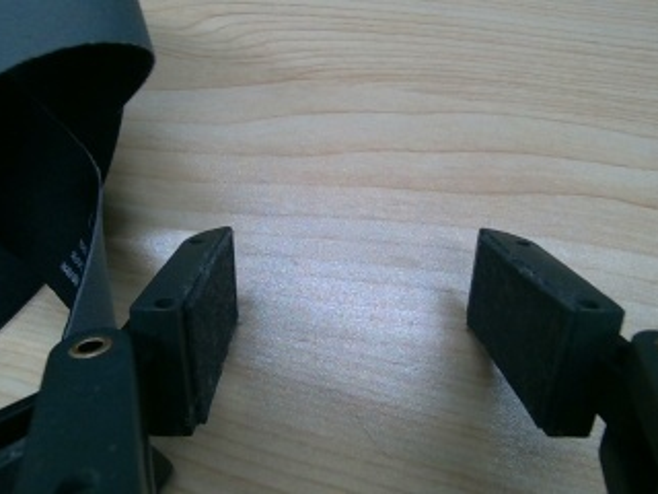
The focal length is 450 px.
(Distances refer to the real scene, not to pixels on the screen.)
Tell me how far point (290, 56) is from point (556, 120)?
9.2 cm

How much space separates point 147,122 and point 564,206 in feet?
0.427

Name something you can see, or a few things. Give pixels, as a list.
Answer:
- strap [15,155]

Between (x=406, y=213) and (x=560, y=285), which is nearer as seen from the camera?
(x=560, y=285)

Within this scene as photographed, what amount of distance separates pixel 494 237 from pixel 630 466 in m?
0.045

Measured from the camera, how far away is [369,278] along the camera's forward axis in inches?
4.72

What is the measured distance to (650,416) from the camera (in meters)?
0.055

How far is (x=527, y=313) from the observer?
7.7cm

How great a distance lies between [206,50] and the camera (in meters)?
0.156

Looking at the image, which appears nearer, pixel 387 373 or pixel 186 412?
pixel 186 412

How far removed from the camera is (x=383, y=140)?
0.141m

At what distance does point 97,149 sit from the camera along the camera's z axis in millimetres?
117

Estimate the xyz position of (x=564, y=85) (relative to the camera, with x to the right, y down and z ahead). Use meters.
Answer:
(0.081, -0.055, 0.154)

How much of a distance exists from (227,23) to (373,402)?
14.1cm

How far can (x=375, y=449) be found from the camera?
0.101m

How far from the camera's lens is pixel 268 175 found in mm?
132

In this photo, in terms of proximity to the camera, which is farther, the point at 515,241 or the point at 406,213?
the point at 406,213

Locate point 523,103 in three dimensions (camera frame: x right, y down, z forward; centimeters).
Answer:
(6.5, -4.8, 15.0)
